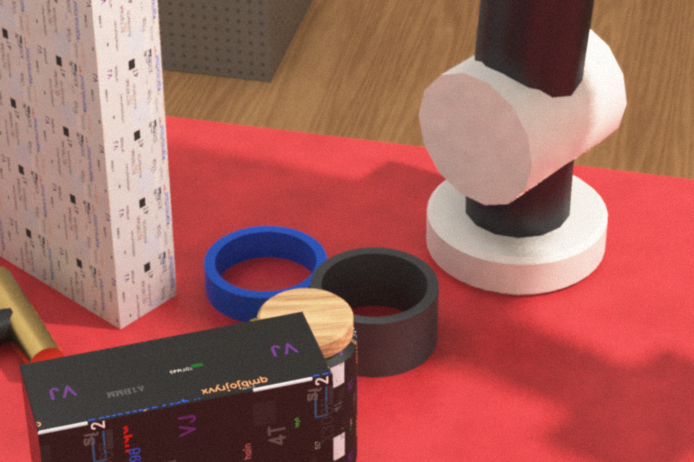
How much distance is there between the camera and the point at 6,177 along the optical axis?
1452mm

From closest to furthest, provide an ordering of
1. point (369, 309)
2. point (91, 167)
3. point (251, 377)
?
point (251, 377)
point (91, 167)
point (369, 309)

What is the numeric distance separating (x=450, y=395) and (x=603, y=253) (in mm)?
203

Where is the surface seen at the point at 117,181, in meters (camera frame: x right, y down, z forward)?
(-0.160, -0.034, 1.368)

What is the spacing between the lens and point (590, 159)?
3307mm

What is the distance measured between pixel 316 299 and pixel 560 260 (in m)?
0.262

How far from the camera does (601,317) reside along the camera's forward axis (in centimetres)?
144.6

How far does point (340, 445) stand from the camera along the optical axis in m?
1.278

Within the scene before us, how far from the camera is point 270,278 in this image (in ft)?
4.878

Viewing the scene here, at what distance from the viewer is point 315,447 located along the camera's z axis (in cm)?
110.0

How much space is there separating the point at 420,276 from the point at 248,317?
13.1cm

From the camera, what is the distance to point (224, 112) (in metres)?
3.432

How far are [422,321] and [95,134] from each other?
262mm

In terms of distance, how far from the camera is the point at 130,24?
1.315 metres

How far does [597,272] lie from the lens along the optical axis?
149.2cm

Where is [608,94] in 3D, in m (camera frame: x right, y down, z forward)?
(0.191, -0.100, 1.437)

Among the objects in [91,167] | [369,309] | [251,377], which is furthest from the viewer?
[369,309]

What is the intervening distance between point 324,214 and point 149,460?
0.516 m

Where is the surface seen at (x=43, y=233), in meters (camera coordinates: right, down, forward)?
(-0.224, 0.002, 1.450)

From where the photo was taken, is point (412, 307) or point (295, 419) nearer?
point (295, 419)

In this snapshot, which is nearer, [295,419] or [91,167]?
[295,419]

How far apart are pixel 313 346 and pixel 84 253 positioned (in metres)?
0.375

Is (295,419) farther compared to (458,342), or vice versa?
(458,342)
